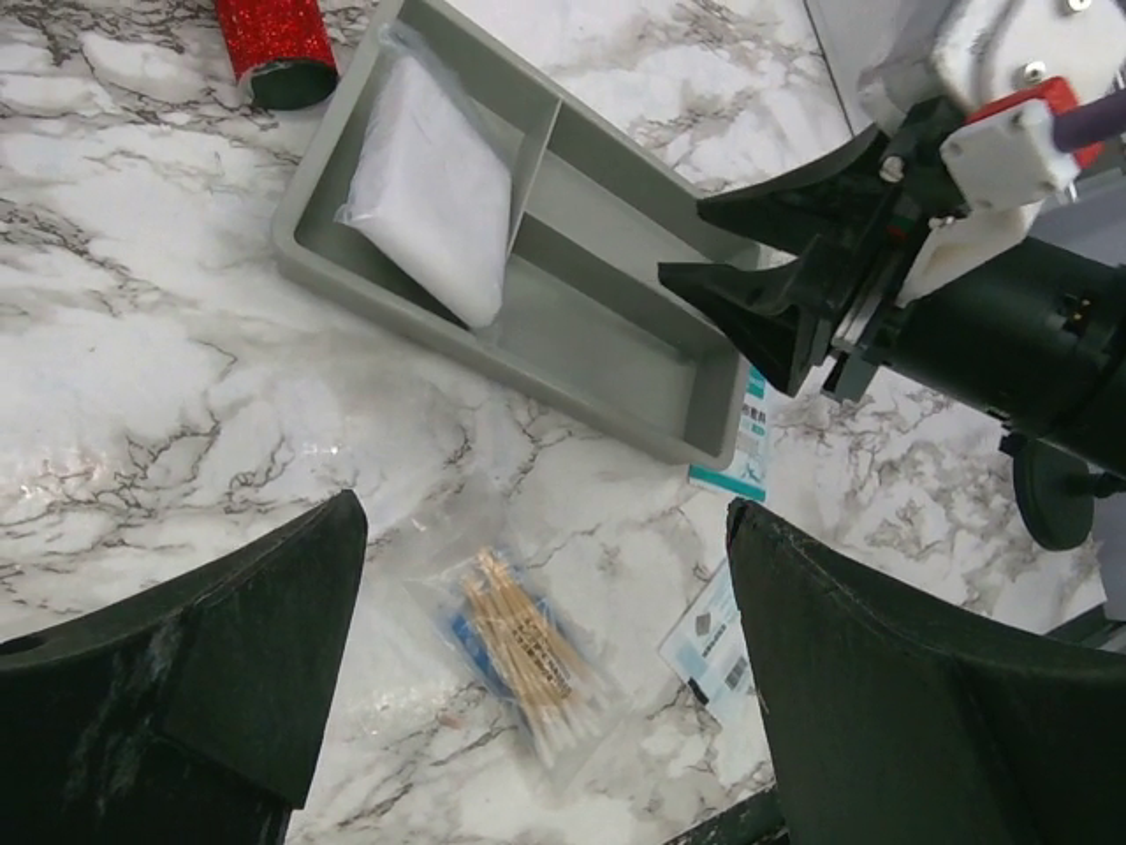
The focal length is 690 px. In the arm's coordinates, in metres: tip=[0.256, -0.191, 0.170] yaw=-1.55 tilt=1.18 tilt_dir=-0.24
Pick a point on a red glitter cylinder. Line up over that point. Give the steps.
Red glitter cylinder: pixel (278, 48)
Spot straight below the gripper: (345, 550)
Error right in the image ≈ -0.050 m
Error up in the image ≈ 0.183 m
Image right, in the arm's axes = (cos(yaw), sin(yaw)) = (cos(-1.55), sin(-1.55)) = (0.021, -1.000)
Image up, in the arm's axes = (-sin(yaw), cos(yaw)) = (1.000, 0.021)
Move = error right × image right + error up × image up = -0.050 × (0.021, -1.000) + 0.183 × (1.000, 0.021) = (0.182, 0.054) m
Target = tip + move = (0.256, -0.191) + (0.182, 0.054) = (0.438, -0.137) m
Distance to move = √(0.182² + 0.054²) = 0.190 m
Lined up to begin with (within 0.02 m)? 0.190 ≥ 0.02, so no
